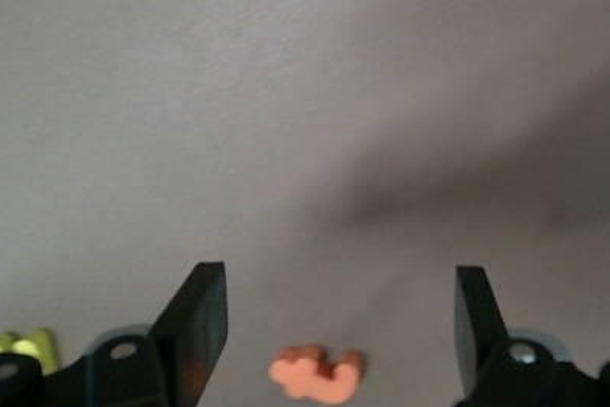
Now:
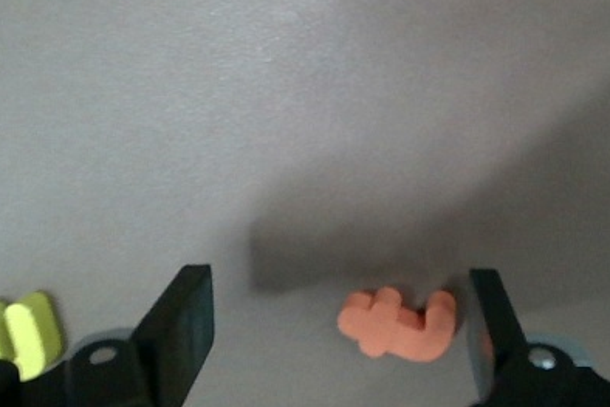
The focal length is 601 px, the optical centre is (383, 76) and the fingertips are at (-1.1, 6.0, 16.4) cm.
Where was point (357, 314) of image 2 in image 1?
[285, 366]
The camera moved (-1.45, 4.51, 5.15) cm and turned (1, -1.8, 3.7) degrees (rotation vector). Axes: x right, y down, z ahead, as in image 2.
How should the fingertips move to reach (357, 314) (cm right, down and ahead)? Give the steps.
Match in image 1: (285, 366)
Lens distortion: small
With the camera's turn undone = (285, 366) rotated by (-1, 1.8, -3.7) degrees = (323, 383)
Parallax in y = 383 - 314 = 69 px
Pixels from centre = 383 - 76 = 307 px
Depth = (focal length * move down - pixels from centre * move ahead) / parallax = (601 * 4.51 - 307 * 5.15) / 69 = (2710.51 - 1581.05) / 69 = 1129.46 / 69 = 16.4 cm
Right of the camera = (x - centre x) * depth / focal length = (357 - 383) * 16.4 / 601 = -0.7 cm
Down from the camera = (y - centre y) * depth / focal length = (314 - 76) * 16.4 / 601 = 6.5 cm
From the fingertips = (right, down, depth) - fingertips = (-0.7, 6.5, 16.4) - (-1.1, 6.0, 16.4) = (0.4, 0.5, 0.0) cm
Between the fingers? yes
